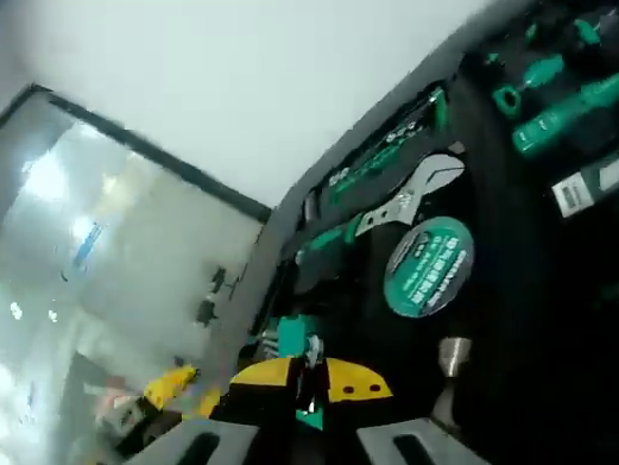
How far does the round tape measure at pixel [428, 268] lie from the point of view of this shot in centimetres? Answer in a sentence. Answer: The image puts the round tape measure at pixel [428, 268] at a depth of 10.9cm.
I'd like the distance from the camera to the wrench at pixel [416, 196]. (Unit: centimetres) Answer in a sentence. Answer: From the viewpoint of this photo, the wrench at pixel [416, 196] is 14.6cm away.
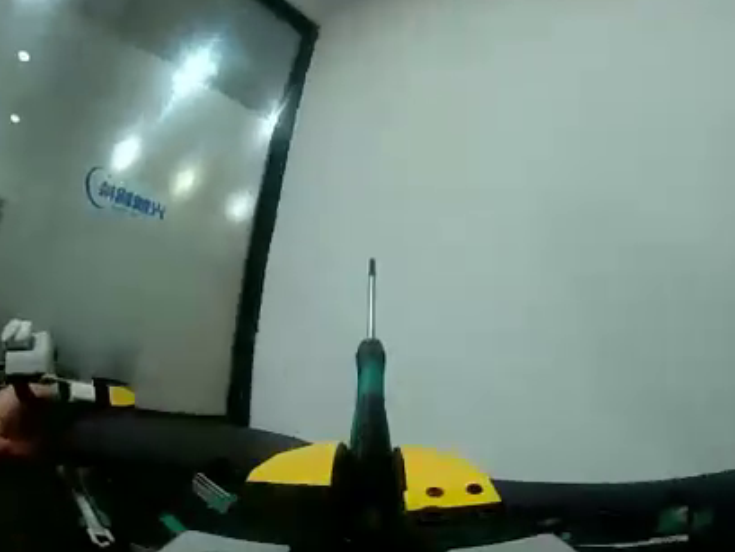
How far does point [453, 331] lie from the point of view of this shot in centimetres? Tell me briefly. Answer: The image puts point [453, 331] at a depth of 68.7cm.
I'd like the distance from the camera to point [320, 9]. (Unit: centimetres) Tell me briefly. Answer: From the viewpoint of this photo, point [320, 9] is 135.4cm away.
